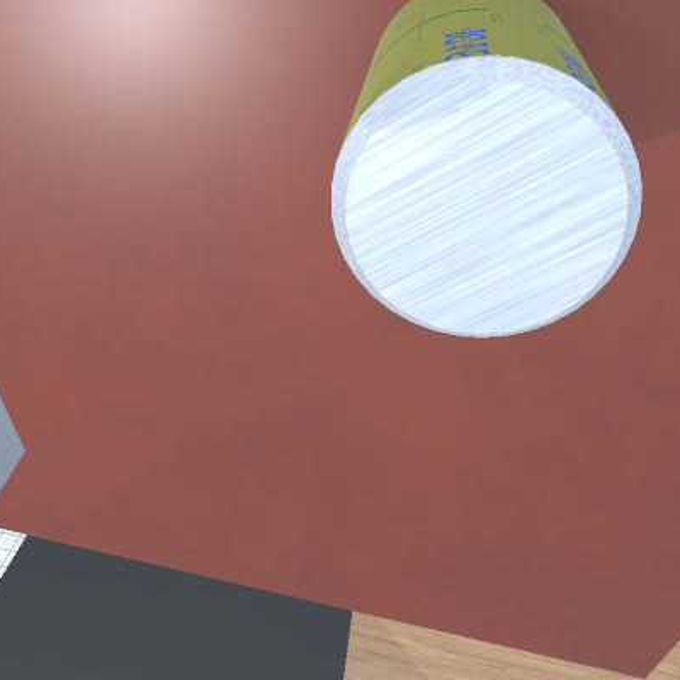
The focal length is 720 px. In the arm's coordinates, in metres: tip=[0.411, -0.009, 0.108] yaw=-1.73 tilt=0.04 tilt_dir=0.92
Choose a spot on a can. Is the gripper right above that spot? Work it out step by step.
Can: pixel (483, 167)
Going straight down, the gripper lands at: (402, 151)
Gap right in the picture ≈ 0.018 m
Gap up in the picture ≈ -0.004 m
Picture right, in the arm's axes = (cos(yaw), sin(yaw)) = (cos(-1.73), sin(-1.73)) = (-0.159, -0.987)
Picture up, in the arm's axes = (-sin(yaw), cos(yaw)) = (0.987, -0.159)
Move = gap right · picture right + gap up · picture up = 0.018 · (-0.159, -0.987) + (-0.004) · (0.987, -0.159) = (-0.007, -0.017) m
Goal = tip + move = (0.411, -0.009) + (-0.007, -0.017) = (0.404, -0.026) m
Distance to move = √((-0.007)² + (-0.017)²) = 0.018 m
Lined up (within 0.02 m)? 0.018 < 0.02, so yes
